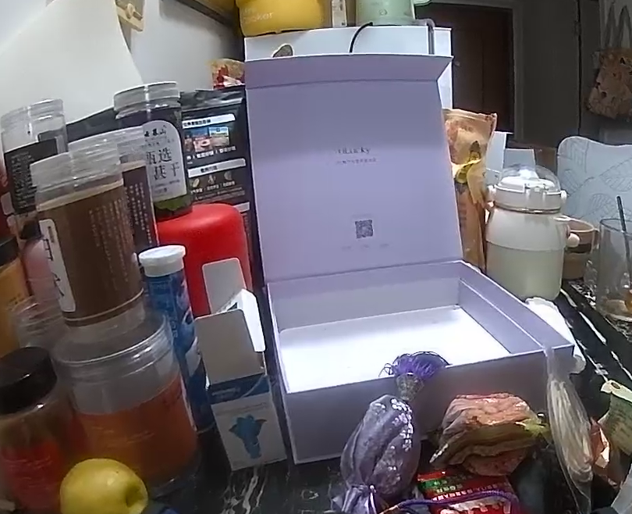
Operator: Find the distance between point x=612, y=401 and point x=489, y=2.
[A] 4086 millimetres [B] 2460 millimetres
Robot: [A] 4086 millimetres
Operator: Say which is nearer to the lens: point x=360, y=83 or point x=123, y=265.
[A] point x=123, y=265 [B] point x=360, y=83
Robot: [A] point x=123, y=265
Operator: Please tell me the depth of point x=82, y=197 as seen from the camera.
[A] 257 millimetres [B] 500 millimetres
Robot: [A] 257 millimetres
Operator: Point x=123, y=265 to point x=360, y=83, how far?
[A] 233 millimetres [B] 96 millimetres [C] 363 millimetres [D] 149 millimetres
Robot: [C] 363 millimetres
